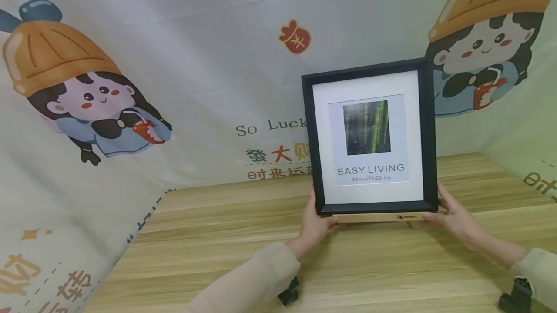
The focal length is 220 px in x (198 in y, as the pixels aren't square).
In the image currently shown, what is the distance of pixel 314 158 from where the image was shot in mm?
479

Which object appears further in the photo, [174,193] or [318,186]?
[174,193]

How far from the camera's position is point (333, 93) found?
0.464 m

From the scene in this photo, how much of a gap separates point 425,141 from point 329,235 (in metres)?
0.298

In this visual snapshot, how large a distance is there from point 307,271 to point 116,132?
57.6cm

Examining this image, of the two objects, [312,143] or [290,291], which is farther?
[312,143]

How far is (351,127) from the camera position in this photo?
466 millimetres

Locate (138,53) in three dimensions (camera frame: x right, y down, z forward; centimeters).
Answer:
(-29.4, -22.7, 45.0)

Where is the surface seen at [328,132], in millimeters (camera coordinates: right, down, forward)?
(92, -55, 475)

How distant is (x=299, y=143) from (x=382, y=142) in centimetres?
22.4

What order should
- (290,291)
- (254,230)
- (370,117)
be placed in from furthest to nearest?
(254,230)
(370,117)
(290,291)

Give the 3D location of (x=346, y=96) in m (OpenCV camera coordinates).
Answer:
(0.124, -0.134, 0.459)

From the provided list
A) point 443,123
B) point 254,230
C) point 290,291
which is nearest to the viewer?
point 290,291

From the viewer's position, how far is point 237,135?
0.586m

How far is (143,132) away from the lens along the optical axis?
1.990ft

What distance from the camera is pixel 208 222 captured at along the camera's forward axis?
60.6 centimetres

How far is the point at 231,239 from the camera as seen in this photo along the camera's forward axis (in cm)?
54.3

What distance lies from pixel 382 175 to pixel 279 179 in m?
0.348

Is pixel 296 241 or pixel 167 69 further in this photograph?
pixel 167 69

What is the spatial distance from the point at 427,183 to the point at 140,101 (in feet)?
2.208

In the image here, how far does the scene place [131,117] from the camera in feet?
1.913

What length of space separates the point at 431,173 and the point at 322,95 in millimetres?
278

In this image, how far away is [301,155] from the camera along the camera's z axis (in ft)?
2.114
